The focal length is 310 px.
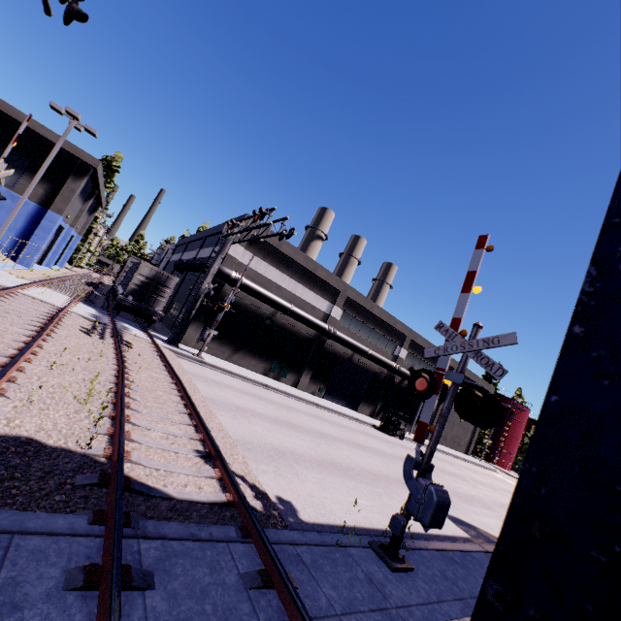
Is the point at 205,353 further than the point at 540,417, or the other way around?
the point at 205,353

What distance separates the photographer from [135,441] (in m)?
6.23

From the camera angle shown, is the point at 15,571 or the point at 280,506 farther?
the point at 280,506

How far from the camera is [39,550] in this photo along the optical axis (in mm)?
3145

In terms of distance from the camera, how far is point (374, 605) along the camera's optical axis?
4621mm

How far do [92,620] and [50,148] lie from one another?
34.2m

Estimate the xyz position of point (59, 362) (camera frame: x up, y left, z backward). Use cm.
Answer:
(-145, 701, -867)

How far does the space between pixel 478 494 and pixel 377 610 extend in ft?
63.6

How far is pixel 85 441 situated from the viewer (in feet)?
18.1

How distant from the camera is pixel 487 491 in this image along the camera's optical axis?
22.6 m

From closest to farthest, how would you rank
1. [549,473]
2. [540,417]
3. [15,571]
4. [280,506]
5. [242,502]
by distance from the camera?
[549,473], [540,417], [15,571], [242,502], [280,506]

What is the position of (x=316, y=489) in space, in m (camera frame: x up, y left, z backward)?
(-4.97, -0.18, -8.62)

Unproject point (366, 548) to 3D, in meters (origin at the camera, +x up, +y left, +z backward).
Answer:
(-4.72, -1.10, -6.15)

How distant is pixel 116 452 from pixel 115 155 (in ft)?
188

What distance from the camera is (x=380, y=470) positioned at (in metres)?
14.2

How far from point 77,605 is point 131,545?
2.97 feet

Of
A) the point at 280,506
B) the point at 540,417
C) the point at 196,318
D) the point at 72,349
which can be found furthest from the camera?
the point at 196,318

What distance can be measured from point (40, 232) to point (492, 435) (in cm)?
6964

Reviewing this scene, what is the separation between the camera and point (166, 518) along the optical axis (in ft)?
14.9

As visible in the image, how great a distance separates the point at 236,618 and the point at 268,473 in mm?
4846

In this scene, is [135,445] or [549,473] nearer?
[549,473]

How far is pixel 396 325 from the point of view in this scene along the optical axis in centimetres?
3412

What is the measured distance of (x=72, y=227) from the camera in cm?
3444
